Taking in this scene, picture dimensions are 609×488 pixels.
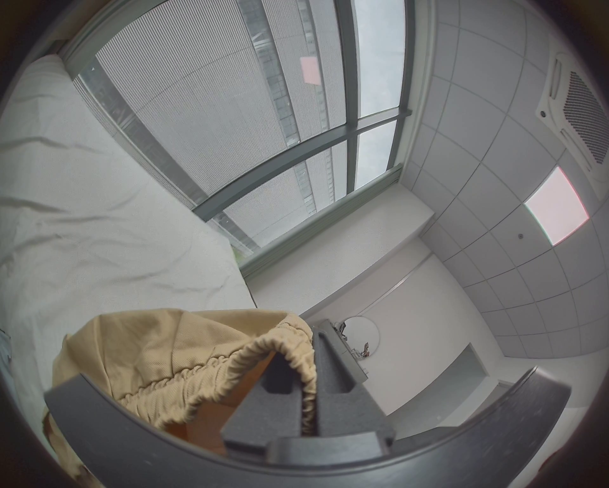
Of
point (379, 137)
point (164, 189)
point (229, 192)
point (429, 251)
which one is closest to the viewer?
point (164, 189)

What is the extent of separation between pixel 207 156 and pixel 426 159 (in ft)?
8.105

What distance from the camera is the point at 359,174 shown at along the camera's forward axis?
203.4cm

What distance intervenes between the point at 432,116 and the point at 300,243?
226.6 cm

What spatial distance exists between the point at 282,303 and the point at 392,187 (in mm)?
2405

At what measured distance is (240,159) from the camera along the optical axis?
46.03 inches

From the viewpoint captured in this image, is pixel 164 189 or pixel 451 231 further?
pixel 451 231

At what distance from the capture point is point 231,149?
41.96 inches

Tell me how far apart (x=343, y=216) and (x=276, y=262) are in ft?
3.667

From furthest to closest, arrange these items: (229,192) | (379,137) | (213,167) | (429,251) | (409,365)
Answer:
1. (429,251)
2. (409,365)
3. (379,137)
4. (229,192)
5. (213,167)

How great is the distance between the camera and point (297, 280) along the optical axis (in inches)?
80.10

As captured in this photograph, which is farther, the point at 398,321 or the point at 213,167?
the point at 398,321

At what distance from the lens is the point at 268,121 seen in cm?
104.5

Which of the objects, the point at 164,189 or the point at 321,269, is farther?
the point at 321,269

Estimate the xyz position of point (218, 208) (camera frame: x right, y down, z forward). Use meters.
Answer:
(-0.702, -0.289, 1.228)

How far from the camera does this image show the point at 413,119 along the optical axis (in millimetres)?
1488

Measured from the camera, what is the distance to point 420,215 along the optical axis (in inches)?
83.83

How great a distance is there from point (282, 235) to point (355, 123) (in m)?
1.452

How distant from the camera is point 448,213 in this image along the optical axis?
1.852 m

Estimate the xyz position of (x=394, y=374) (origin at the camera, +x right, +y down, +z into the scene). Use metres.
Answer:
(1.384, 1.989, 1.913)

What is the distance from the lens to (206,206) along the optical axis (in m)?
1.238

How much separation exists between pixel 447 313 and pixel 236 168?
3.591 meters

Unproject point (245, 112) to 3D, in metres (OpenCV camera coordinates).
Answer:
(-0.404, -0.908, 0.911)
